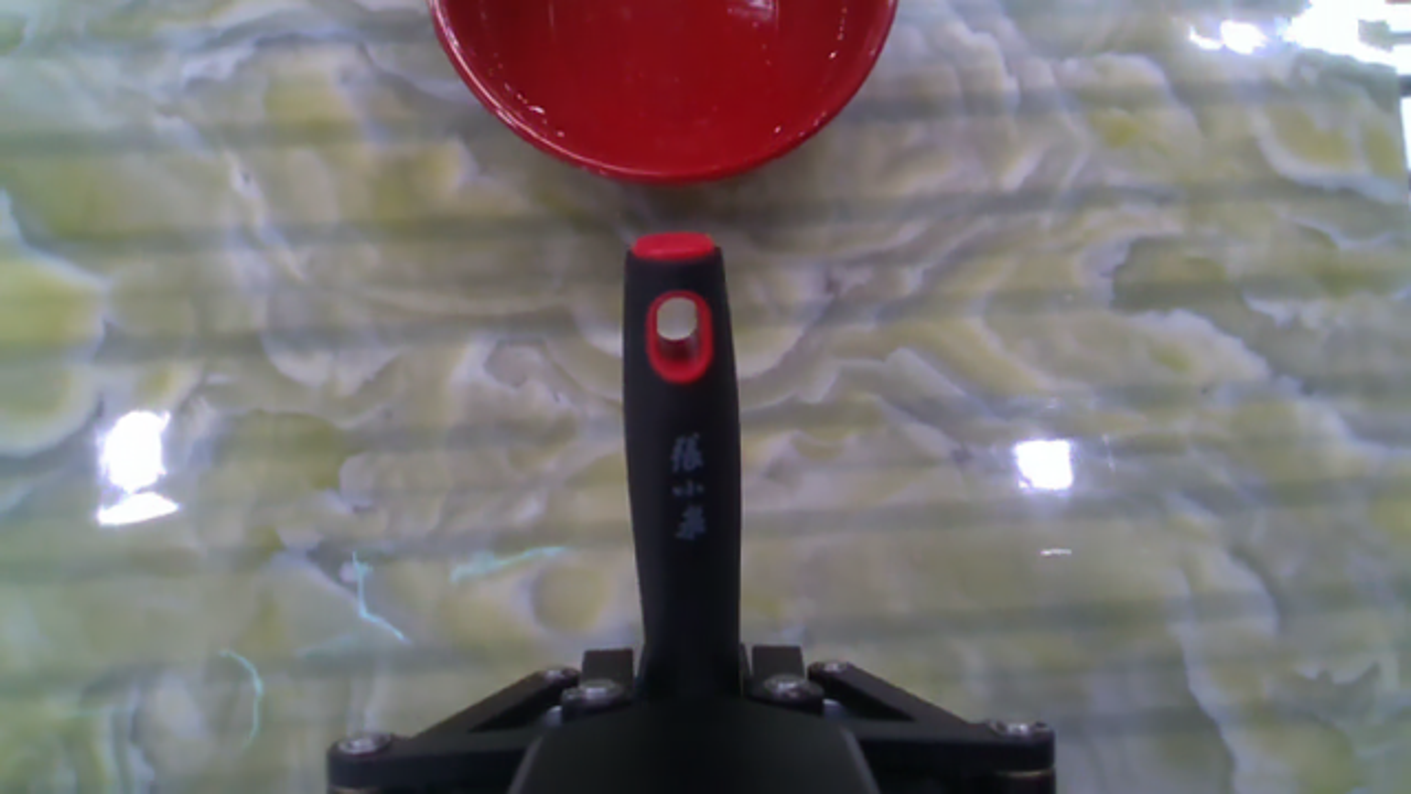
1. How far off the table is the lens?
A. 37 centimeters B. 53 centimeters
A
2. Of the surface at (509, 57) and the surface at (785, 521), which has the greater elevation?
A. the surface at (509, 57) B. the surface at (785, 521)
A
